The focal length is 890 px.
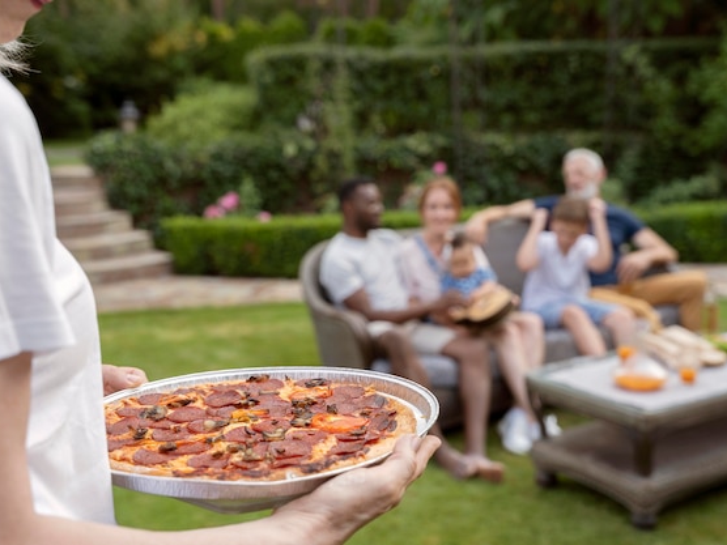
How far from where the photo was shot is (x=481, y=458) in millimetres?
4016

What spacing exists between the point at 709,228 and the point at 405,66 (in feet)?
15.7

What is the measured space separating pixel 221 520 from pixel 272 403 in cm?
239

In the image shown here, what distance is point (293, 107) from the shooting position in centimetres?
1232

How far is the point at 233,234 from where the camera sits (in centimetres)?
927

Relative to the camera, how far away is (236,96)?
13.7 m

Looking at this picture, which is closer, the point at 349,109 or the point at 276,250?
the point at 276,250

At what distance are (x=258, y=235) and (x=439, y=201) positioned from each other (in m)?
4.71

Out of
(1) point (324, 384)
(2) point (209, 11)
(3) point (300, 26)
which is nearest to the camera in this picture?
(1) point (324, 384)

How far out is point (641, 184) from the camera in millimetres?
11565

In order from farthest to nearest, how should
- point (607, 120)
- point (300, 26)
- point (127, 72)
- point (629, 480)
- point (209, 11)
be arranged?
point (209, 11), point (300, 26), point (127, 72), point (607, 120), point (629, 480)

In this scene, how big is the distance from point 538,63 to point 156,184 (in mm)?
5485

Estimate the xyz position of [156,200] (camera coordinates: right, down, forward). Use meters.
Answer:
(-2.41, -0.84, 10.36)

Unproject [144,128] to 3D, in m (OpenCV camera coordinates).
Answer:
(-4.16, -2.74, 16.95)

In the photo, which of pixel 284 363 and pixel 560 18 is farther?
pixel 560 18

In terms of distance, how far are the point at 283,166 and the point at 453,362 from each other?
6.76 metres

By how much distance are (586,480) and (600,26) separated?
34.7 feet

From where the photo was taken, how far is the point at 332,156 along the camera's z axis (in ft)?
36.1

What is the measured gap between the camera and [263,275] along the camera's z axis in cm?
936

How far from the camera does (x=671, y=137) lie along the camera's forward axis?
37.7ft

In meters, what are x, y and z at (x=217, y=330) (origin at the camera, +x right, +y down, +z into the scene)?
(-1.14, 0.45, 6.96)

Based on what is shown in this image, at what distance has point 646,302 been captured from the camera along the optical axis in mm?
5498

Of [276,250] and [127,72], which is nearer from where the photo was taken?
[276,250]
